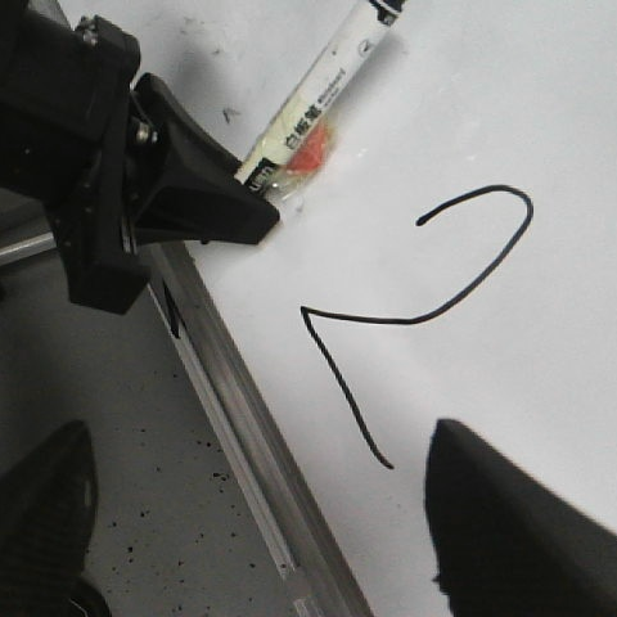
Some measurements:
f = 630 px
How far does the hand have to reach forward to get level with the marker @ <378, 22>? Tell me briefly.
Something like 16 cm.
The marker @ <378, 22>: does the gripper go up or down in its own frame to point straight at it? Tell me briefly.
The gripper should go up.
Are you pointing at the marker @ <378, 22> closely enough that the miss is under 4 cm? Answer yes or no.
no
